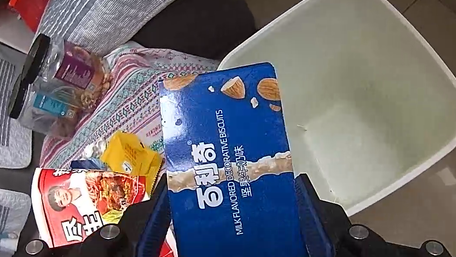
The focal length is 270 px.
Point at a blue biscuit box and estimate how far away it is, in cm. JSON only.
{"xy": [232, 198], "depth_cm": 10.6}
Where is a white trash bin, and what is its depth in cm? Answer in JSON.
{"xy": [375, 107], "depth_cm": 43.6}
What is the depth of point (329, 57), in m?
0.374
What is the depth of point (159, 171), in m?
0.332
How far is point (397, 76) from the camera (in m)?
0.324
